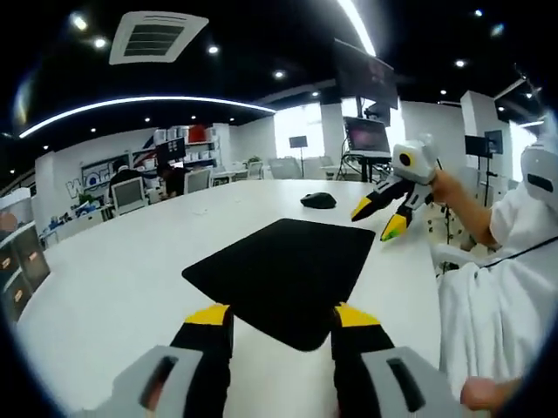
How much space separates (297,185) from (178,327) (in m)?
0.817

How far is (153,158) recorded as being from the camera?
385.7 cm

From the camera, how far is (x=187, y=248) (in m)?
0.303

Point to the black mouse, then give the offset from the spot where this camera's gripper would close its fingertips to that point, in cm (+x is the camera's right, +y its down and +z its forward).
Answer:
(318, 200), offset (9.9, -10.4, 35.1)

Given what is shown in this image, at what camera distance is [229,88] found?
3.482 meters

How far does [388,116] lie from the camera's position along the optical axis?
1416mm

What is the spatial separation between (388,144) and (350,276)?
1.195m

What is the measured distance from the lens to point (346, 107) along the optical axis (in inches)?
163.81

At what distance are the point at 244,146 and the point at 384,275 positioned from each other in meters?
6.736

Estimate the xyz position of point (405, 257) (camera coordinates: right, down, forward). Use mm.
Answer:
(177, 52, 215)

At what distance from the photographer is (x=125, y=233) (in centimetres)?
41.4

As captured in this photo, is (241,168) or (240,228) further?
(241,168)

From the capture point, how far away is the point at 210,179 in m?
2.246

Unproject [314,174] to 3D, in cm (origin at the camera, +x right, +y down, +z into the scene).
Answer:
(97.1, -139.4, 533.9)

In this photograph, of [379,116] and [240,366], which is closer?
[240,366]

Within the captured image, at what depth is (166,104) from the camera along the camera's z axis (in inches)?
129.09

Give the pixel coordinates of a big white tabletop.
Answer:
(105,279)

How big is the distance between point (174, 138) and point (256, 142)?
279.4 centimetres

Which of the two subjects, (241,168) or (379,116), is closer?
(379,116)
